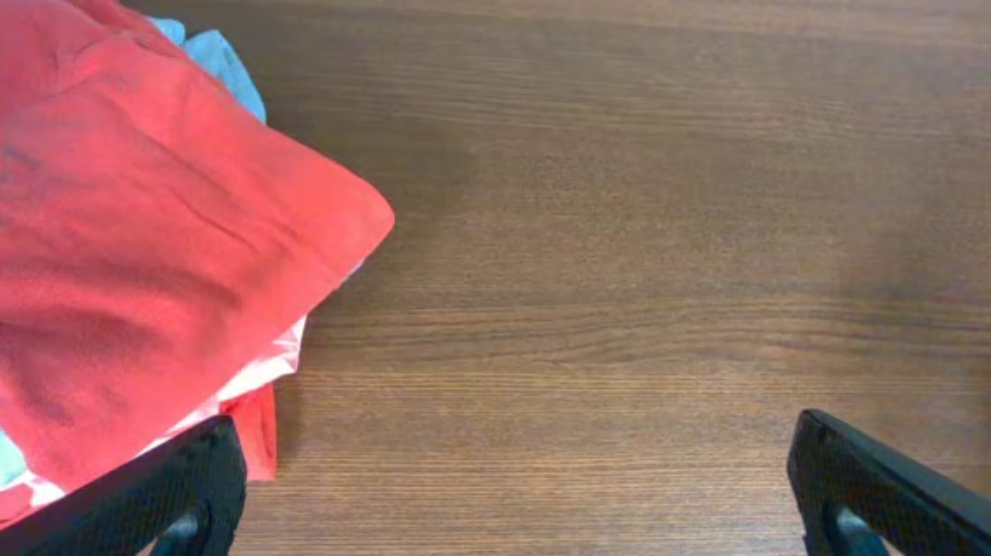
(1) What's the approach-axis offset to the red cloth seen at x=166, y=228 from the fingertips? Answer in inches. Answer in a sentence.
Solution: Along where the gripper points, the separation between its tips and the red cloth seen at x=166, y=228 is 5.5 in.
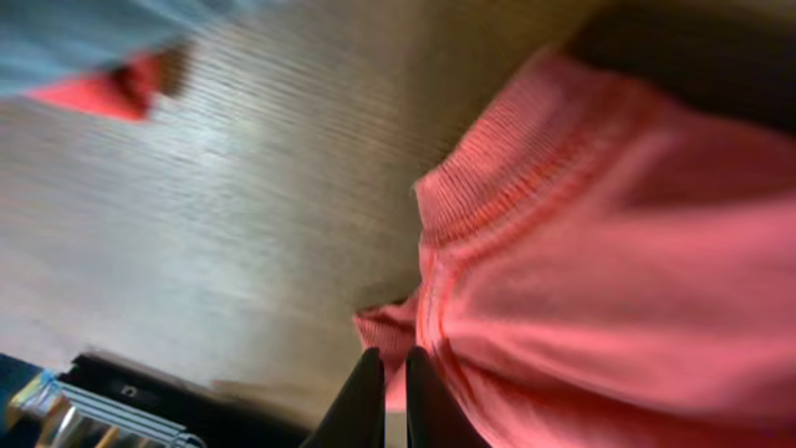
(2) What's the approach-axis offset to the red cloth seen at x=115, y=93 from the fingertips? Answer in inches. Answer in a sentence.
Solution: Along where the gripper points, the separation between its tips and the red cloth seen at x=115, y=93 is 1.6 in.
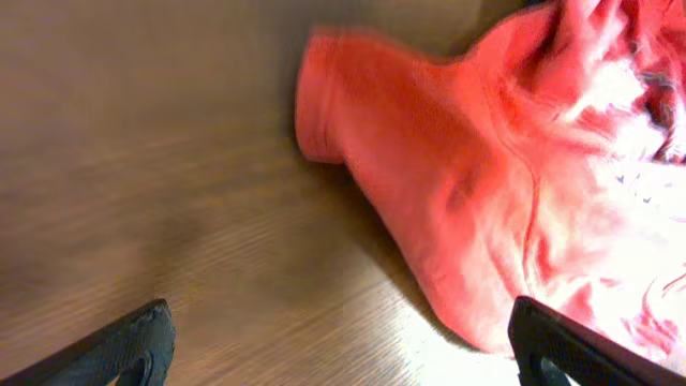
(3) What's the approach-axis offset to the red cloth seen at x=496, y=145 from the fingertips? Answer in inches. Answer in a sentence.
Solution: Along where the gripper points, the separation between its tips and the red cloth seen at x=496, y=145 is 5.0 in.
